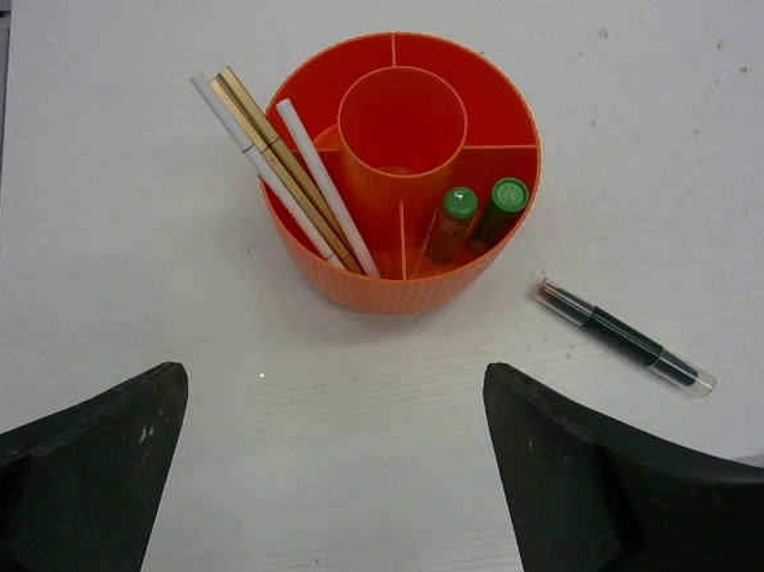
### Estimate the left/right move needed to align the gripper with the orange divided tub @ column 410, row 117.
0.037 meters right

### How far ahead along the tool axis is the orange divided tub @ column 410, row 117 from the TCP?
approx. 0.172 meters

